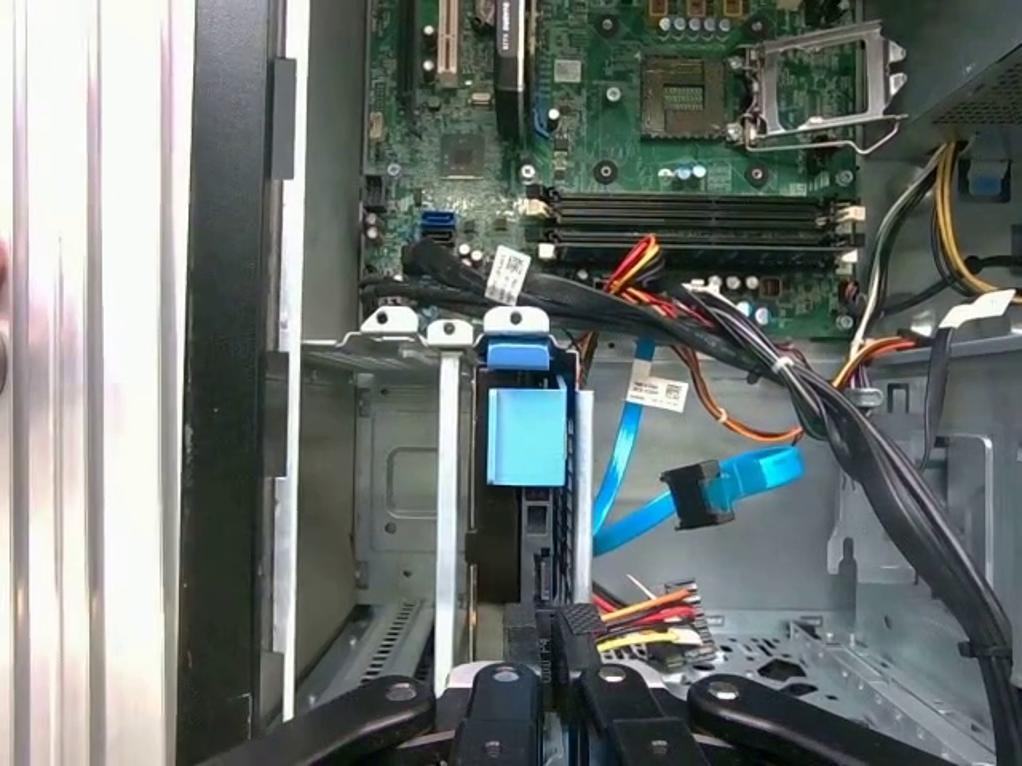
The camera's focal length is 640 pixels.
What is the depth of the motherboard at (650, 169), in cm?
31.7
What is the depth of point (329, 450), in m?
0.277
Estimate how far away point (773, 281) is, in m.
0.305
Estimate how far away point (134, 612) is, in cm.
32.9
